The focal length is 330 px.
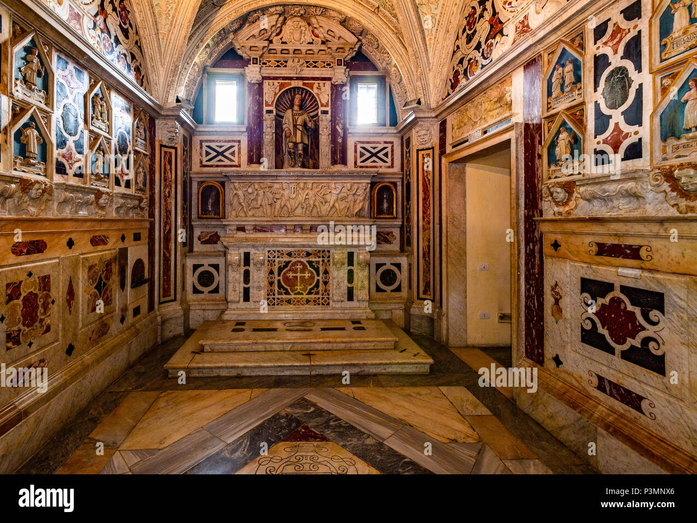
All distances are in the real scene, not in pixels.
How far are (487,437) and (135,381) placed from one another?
174 inches

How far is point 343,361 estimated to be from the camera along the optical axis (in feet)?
15.2

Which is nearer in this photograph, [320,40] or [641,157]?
[641,157]

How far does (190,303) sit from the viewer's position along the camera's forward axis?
690cm

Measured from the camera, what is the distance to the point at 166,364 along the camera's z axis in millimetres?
4618

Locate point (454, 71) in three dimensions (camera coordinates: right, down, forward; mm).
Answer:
(1792, -3216, 5562)

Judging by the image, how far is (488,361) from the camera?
17.2 ft

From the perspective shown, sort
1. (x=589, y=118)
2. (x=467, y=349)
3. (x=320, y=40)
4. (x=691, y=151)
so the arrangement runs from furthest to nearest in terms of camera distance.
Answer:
(x=320, y=40)
(x=467, y=349)
(x=589, y=118)
(x=691, y=151)

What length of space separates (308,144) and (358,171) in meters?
1.35

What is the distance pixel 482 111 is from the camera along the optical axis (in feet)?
15.5

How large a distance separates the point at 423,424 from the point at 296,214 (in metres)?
4.84

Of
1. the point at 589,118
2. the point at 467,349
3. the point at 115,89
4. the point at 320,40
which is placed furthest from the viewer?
the point at 320,40

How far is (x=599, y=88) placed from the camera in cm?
302

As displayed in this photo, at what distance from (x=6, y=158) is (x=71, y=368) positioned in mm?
2267

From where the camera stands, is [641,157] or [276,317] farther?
[276,317]

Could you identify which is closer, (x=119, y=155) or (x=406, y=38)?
(x=119, y=155)

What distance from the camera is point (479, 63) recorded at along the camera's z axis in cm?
483

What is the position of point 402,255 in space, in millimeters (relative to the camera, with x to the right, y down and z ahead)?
(1175, -125, 7171)

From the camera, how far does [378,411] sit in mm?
3629

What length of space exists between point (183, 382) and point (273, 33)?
7096 mm

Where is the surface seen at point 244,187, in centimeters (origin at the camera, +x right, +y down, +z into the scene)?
(-220, -156, 688)

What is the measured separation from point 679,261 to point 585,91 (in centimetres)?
179

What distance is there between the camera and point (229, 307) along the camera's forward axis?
6424mm
